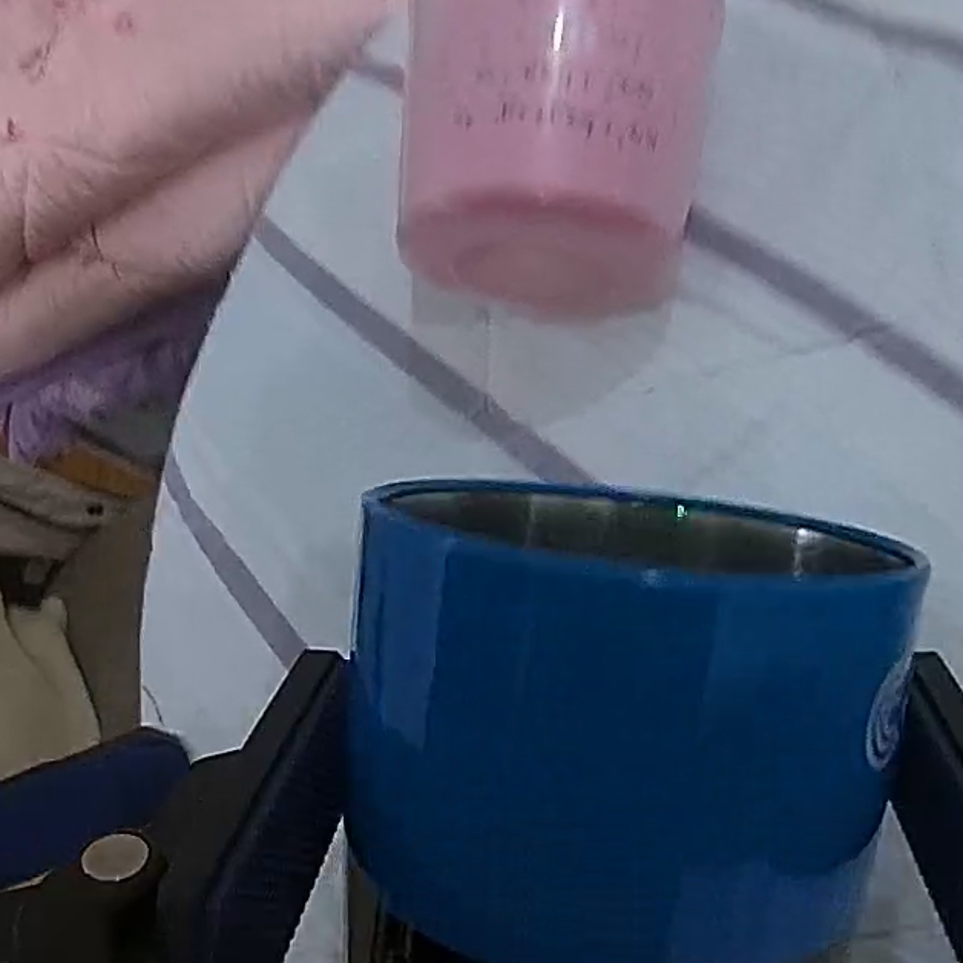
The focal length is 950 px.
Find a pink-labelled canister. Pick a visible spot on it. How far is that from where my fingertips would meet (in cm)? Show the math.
Where the fingertips would meet: pixel (623, 692), depth ≈ 12.9 cm
Pink-labelled canister: pixel (568, 26), depth ≈ 16.4 cm
Ahead = object depth - fingertip depth = 16.4 - 12.9 = 3.5 cm
Right of the fingertips ≈ -1.0 cm
Down from the fingertips ≈ -11.1 cm
Straight-line distance = √(ahead² + right² + down²) = √(3.5² + (-1.0)² + (-11.1)²) = 11.7 cm
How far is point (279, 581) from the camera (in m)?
0.21
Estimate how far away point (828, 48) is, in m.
0.20
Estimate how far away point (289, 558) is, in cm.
20.8
